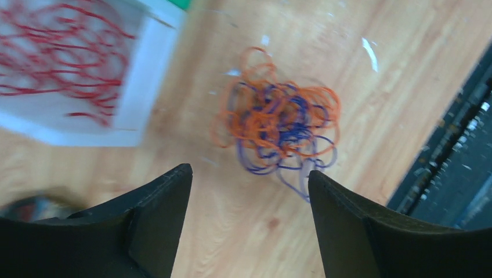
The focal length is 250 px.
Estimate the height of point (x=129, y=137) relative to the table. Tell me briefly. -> Its height is 39 millimetres.
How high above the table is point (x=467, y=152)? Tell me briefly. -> Its height is 0 millimetres.
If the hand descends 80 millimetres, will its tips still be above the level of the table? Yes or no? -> yes
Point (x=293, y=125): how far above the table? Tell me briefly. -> Its height is 41 millimetres.
